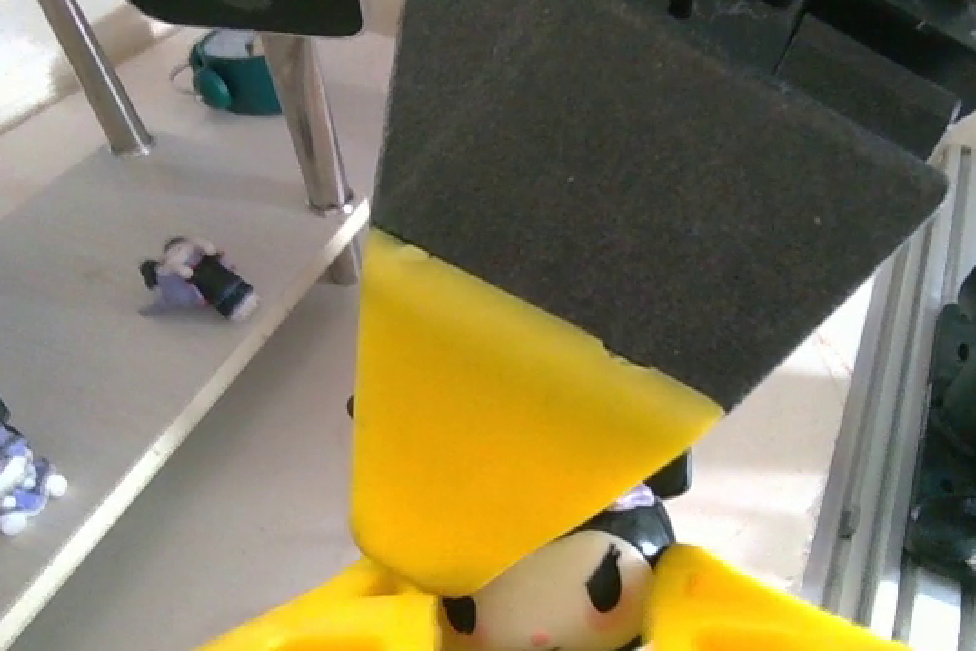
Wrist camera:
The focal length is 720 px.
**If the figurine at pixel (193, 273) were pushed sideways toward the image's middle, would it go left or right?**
right

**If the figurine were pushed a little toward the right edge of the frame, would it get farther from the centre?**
no

